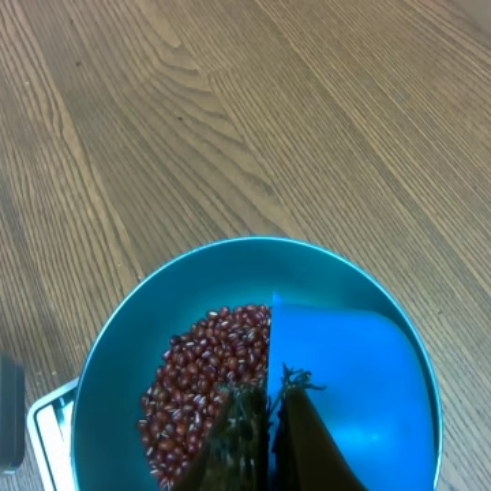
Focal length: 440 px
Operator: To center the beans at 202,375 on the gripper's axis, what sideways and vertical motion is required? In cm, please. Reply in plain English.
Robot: The alignment correction needed for the beans at 202,375 in the gripper frame is 4.5 cm left and 10.2 cm down.
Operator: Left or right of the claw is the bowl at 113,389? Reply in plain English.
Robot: In the photo, the bowl at 113,389 is found to the left of the gripper.
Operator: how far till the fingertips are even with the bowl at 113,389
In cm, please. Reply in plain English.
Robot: In the pointing direction, the distance still to close between the jaws and the bowl at 113,389 is 10.3 cm.
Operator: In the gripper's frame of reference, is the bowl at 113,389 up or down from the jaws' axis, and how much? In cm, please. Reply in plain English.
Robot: The gripper's vertical error to the bowl at 113,389, expressed in its own frame, is 9.2 cm down.
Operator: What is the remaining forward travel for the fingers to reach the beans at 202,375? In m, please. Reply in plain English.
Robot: The fingertips would come level with the beans at 202,375 after a forward move of 0.125 m.
